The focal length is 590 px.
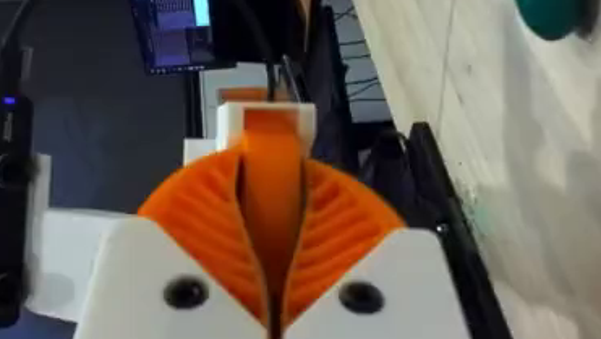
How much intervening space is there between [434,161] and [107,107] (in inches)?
70.81

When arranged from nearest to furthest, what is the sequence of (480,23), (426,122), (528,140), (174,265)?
(174,265) → (528,140) → (480,23) → (426,122)

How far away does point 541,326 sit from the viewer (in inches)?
14.07

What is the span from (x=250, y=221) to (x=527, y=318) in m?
0.260

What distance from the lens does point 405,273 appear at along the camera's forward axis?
0.474ft

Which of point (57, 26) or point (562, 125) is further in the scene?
point (57, 26)

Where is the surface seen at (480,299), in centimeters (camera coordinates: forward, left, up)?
(41.0, -11.9, -8.6)

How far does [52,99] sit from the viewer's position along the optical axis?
80.85 inches

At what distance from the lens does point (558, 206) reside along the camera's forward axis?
32.3cm

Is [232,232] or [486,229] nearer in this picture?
[232,232]

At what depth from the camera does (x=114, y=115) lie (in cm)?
205.7

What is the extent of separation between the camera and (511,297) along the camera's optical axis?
0.389 m

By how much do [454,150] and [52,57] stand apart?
2.020 meters

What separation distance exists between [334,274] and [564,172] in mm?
208

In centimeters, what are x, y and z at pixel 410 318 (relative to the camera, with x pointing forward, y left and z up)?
(13.3, -2.4, -3.2)

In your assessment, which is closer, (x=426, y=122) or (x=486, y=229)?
(x=486, y=229)

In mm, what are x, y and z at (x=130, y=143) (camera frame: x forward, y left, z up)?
(2014, 589, 89)

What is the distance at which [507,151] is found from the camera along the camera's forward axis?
36.8 cm

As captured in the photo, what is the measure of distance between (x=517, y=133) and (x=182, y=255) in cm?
26.3

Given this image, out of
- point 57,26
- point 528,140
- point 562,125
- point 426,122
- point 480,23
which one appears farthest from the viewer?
point 57,26

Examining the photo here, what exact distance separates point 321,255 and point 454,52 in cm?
30.9

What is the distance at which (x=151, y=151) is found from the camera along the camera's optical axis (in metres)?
2.011

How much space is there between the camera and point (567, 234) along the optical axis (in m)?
0.318
